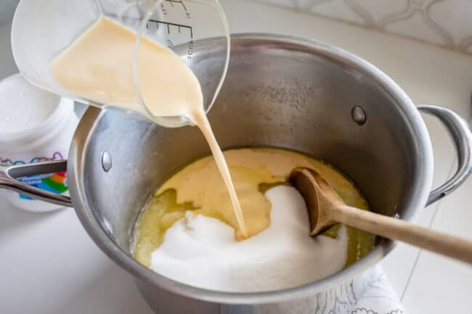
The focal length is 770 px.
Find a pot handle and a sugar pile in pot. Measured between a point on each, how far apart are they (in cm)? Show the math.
Pot handle: at (460, 147), depth ≈ 53.9 cm
Sugar pile in pot: at (252, 255), depth ≈ 58.9 cm
Offset in the image plane ≈ 16.6 cm
Depth offset = 58.9 − 53.9 = 5.0 cm
Total distance = √(offset in the image plane² + depth offset²) = √(16.6² + 5.0²) = 17.3 cm
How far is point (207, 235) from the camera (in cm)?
62.5
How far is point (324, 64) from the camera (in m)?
0.617
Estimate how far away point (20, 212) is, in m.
0.665
